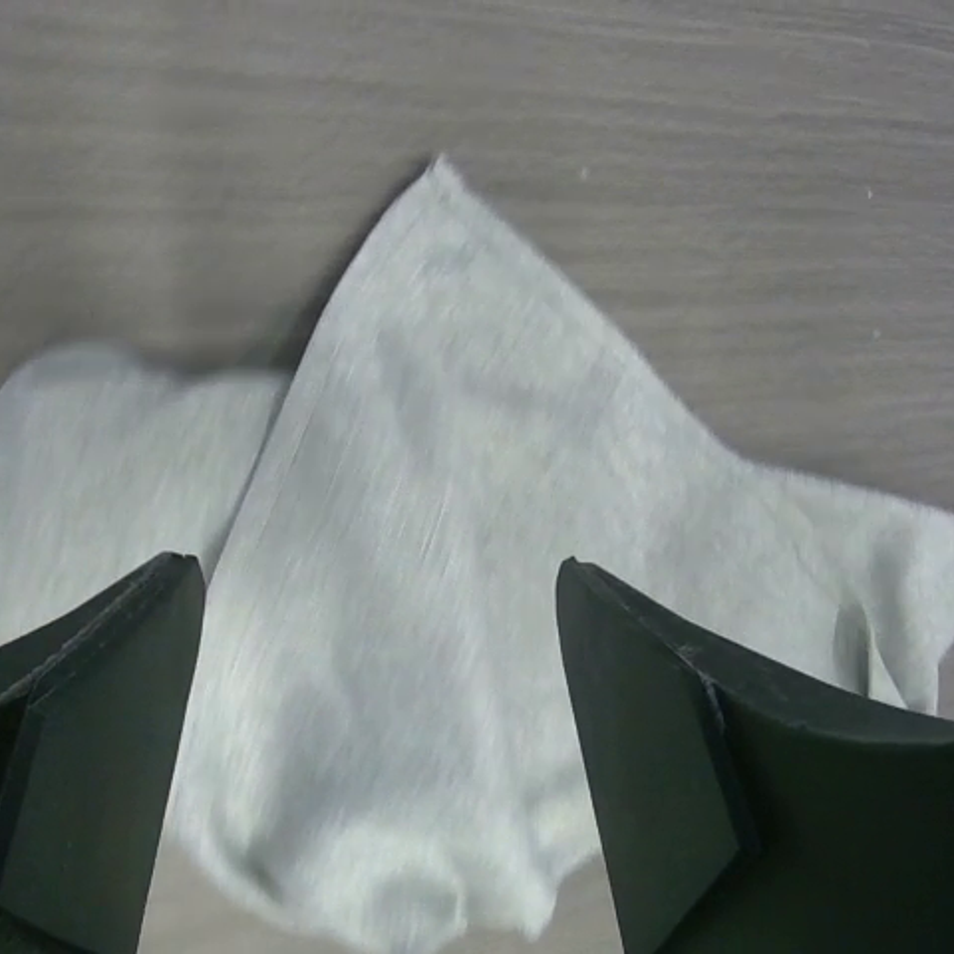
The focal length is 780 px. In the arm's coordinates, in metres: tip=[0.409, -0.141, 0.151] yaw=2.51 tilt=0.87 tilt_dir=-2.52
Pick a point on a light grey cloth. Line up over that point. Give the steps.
Light grey cloth: at (382, 790)
Where the gripper would land: (250, 512)
Offset right in the picture: about 0.050 m
Offset up in the picture: about -0.111 m
Picture right, in the arm's axes = (cos(yaw), sin(yaw)) = (cos(2.51), sin(2.51)) = (-0.807, 0.590)
Picture up, in the arm's axes = (-sin(yaw), cos(yaw)) = (-0.590, -0.807)
Move = offset right * picture right + offset up * picture up = 0.050 * (-0.807, 0.590) + (-0.111) * (-0.590, -0.807) = (0.025, 0.119) m
New position = tip + move = (0.409, -0.141) + (0.025, 0.119) = (0.434, -0.022) m
Distance to move = sqrt(0.025^2 + 0.119^2) = 0.122 m
Already lined up (within 0.02 m)? 0.122 >= 0.02, so no
